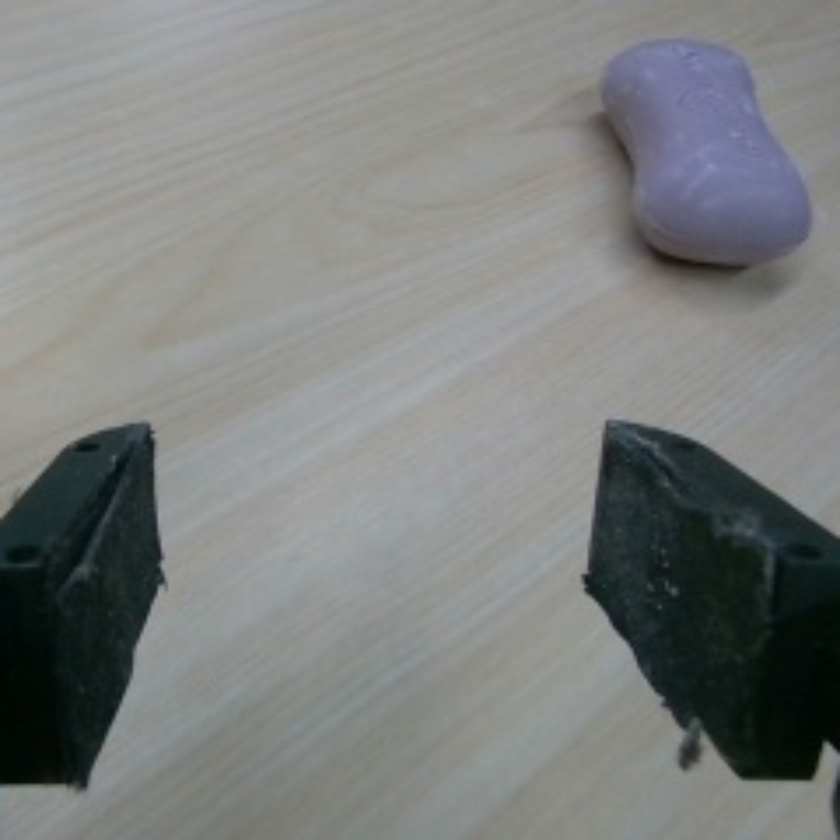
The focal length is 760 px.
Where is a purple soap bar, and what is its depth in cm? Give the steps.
Position in the image: (722, 211)
Endpoints: (633, 171), (768, 133)
Span in the image = √((768 − 633)² + (171 − 133)²) = 140 px
Actual span ≈ 4.0 cm
Depth = focal length × actual span ÷ span in the image = 760 × 4.0 ÷ 140 = 21.7 cm
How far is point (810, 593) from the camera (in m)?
0.07
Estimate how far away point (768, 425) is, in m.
0.21
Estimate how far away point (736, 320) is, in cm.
22.7
